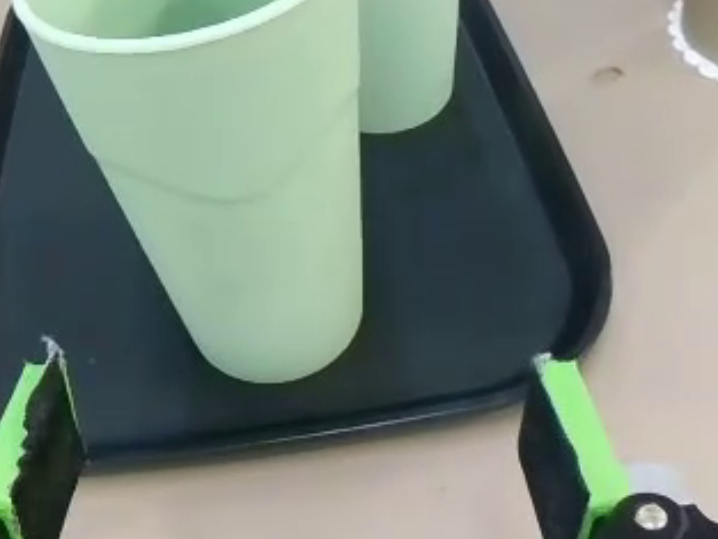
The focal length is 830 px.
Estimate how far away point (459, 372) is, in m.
0.28
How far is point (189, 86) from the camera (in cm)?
17.6
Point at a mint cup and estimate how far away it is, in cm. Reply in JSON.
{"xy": [184, 3], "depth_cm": 24.5}
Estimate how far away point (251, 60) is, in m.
0.17
